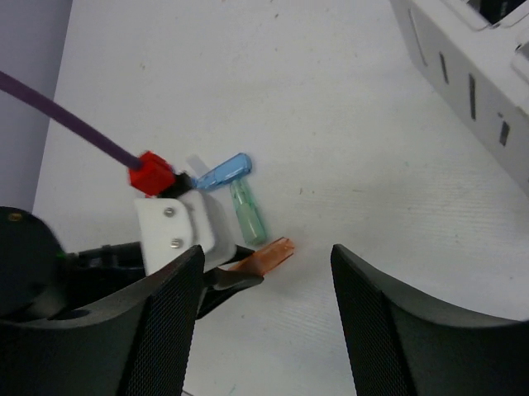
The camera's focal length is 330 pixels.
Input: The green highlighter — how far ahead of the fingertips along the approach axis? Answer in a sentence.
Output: I'd say 0.128 m.
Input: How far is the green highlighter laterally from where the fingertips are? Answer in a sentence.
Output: I'd say 0.018 m left.
